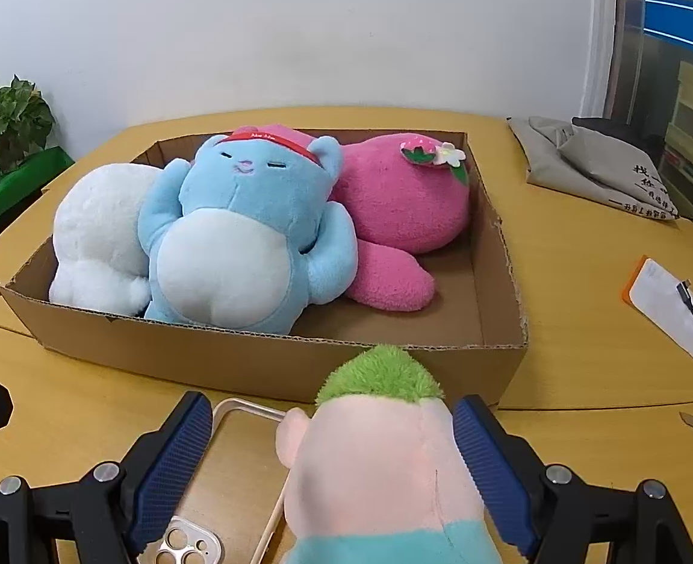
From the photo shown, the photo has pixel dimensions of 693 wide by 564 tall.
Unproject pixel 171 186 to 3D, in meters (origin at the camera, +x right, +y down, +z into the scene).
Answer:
(-0.139, -0.078, 0.268)

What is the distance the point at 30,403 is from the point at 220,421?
205 mm

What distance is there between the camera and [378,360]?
17.7cm

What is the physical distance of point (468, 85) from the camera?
791 mm

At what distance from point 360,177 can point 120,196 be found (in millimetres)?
212

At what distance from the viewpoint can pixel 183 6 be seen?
697 millimetres

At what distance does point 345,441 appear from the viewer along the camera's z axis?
5.76 inches

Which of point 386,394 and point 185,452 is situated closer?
point 185,452

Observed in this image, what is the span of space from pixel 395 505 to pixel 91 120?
4.358 ft

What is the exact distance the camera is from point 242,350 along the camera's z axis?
21.5 centimetres

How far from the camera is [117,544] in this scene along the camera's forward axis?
0.150 ft

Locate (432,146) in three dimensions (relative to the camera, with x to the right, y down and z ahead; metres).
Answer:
(0.071, -0.111, 0.286)

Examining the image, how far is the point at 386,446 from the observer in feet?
0.463

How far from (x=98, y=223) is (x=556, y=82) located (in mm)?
1001

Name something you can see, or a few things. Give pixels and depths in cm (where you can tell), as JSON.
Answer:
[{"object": "white plush", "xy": [100, 240], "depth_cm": 26.0}, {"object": "clear phone case", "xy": [215, 511]}, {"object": "blue bear plush", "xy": [239, 246], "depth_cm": 23.4}, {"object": "open cardboard box", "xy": [269, 360], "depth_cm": 22.0}, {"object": "magenta plush", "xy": [401, 216], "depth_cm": 31.7}]

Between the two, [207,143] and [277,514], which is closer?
[277,514]

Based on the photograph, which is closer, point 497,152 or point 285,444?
point 285,444

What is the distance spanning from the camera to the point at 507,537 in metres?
0.066
